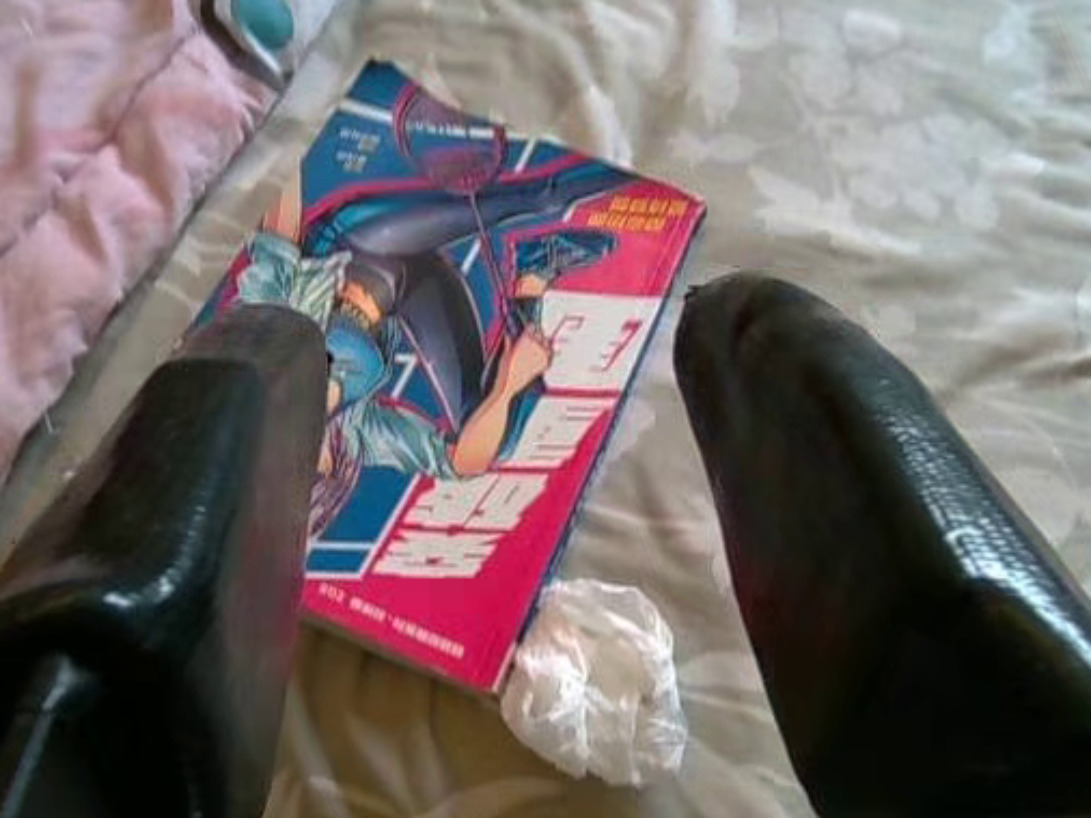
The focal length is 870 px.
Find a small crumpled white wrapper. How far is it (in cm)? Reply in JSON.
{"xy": [594, 678], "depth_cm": 24.0}
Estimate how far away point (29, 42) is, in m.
0.34
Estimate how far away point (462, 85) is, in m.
0.37
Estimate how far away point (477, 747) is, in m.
0.26
